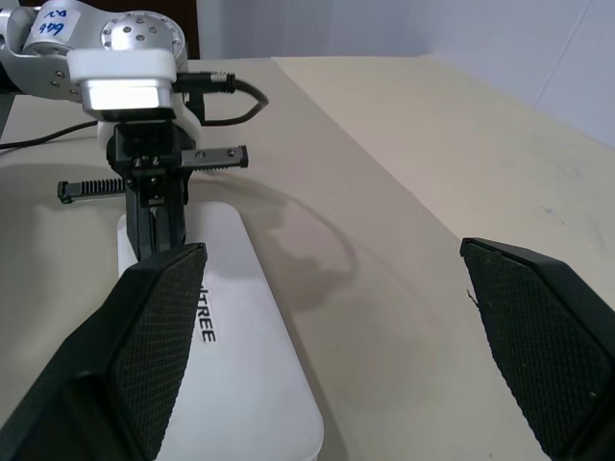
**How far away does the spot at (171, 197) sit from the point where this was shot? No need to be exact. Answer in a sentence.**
The spot at (171, 197) sits 0.25 m from the camera.

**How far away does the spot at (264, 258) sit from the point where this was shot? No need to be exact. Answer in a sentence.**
The spot at (264, 258) sits 0.29 m from the camera.

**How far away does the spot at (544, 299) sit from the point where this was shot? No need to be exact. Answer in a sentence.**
The spot at (544, 299) sits 0.07 m from the camera.

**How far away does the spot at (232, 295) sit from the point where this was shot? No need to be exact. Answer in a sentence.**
The spot at (232, 295) sits 0.25 m from the camera.

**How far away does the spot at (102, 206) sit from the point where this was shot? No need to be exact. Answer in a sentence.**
The spot at (102, 206) sits 0.31 m from the camera.

